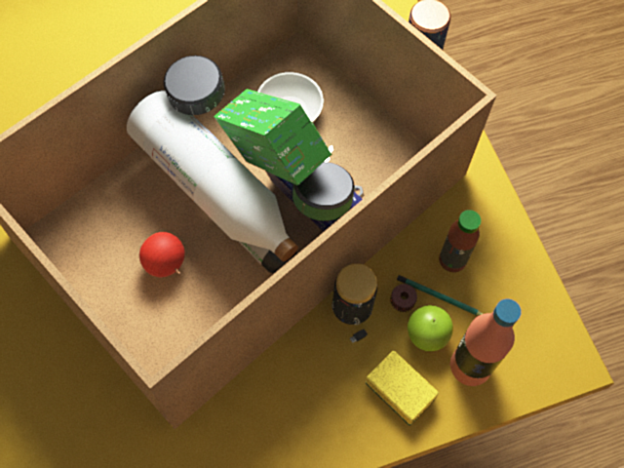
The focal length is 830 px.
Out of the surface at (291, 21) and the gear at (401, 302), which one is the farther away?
The surface at (291, 21)
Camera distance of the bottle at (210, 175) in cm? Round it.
116 cm
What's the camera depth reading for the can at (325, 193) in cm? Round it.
114 cm
